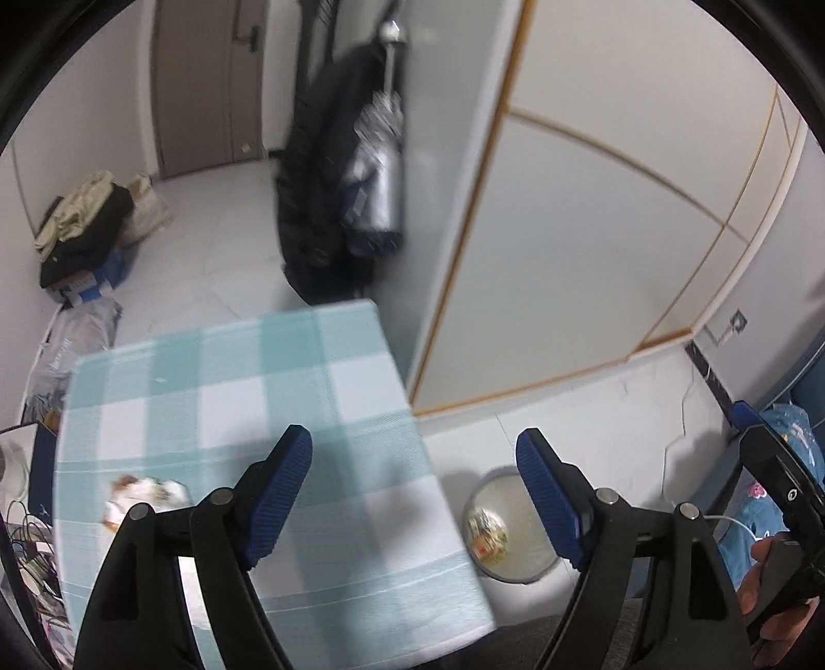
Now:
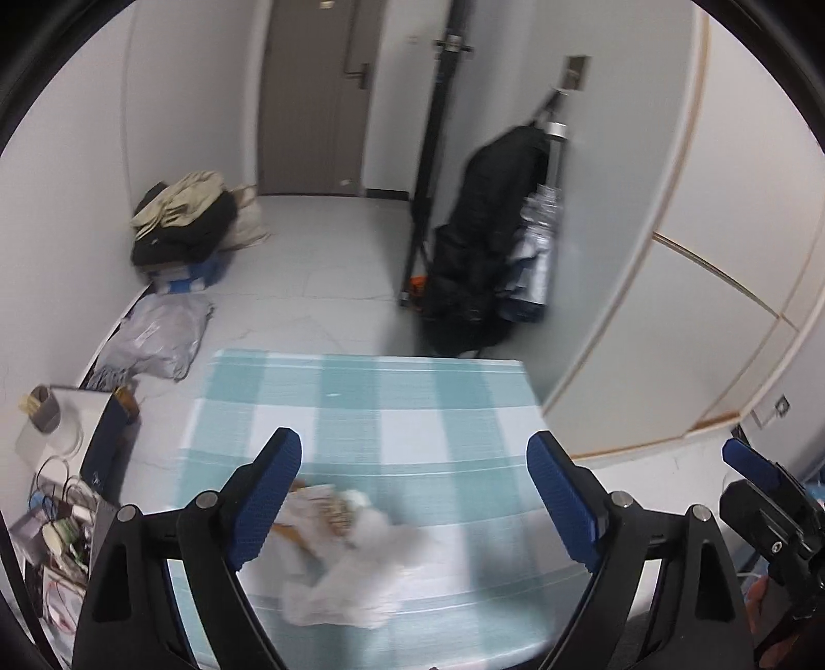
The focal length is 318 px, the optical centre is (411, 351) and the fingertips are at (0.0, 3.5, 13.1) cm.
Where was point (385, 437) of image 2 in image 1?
[204, 417]
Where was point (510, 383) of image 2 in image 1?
[353, 329]
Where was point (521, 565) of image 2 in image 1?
[363, 561]
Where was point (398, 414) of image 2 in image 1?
[219, 389]
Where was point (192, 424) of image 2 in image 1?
[62, 437]
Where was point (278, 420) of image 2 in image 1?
[118, 418]
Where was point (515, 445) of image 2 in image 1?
[351, 407]
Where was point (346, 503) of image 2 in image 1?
[166, 496]
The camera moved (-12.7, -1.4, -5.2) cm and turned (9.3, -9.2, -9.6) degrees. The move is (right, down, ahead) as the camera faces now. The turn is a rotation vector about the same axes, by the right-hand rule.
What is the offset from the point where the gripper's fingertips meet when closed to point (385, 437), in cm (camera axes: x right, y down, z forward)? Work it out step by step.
Match in image 1: (204, 417)
Lens distortion: too large to triangulate
Depth ≈ 29.8 cm
Right of the camera ≈ -2.5 cm
Down from the camera ≈ 8.3 cm
From the fingertips = (right, down, depth) - fingertips = (-2.5, 8.3, 29.8) - (0.0, 3.5, 13.1) = (-2.5, 4.8, 16.7) cm
Between the fingers? no
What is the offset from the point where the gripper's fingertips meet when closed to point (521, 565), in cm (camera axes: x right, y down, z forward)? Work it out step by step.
Match in image 1: (363, 561)
Lens distortion: too large to triangulate
Depth ≈ 21.6 cm
Right of the camera ≈ 9.4 cm
Down from the camera ≈ 18.5 cm
From the fingertips = (right, down, depth) - fingertips = (9.4, 18.5, 21.6) - (0.0, 3.5, 13.1) = (9.4, 15.0, 8.5) cm
Between the fingers? no
